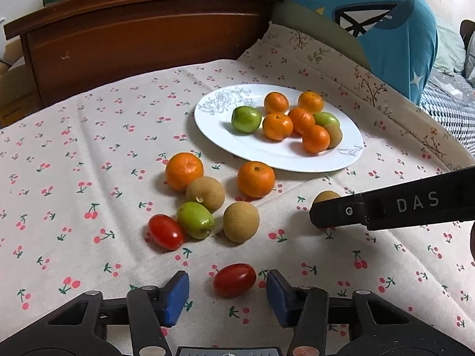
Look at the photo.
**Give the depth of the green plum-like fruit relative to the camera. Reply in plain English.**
It's roughly 17.8 cm from the lens.

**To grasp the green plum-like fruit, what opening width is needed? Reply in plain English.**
Close to 2.9 cm.

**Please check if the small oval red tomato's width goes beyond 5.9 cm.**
nope

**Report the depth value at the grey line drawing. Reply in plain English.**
It's roughly 31.7 cm from the lens.

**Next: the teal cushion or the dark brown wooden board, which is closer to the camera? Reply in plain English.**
The teal cushion, it seems.

